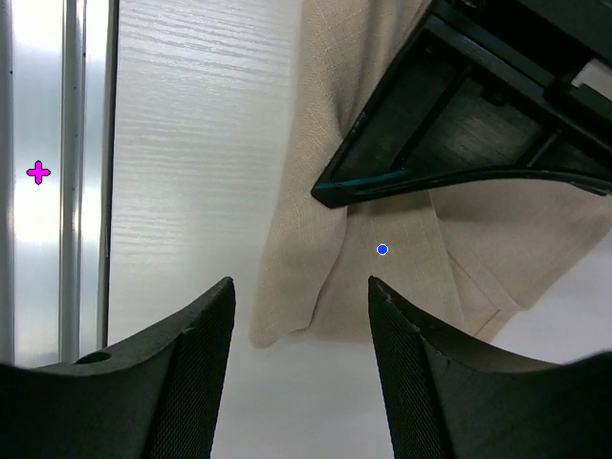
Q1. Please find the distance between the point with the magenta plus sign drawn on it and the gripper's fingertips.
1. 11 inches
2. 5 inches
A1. 2.

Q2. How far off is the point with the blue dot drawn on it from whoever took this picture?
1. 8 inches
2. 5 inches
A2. 1.

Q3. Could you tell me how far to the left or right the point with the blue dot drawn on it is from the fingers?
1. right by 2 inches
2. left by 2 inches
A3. 1.

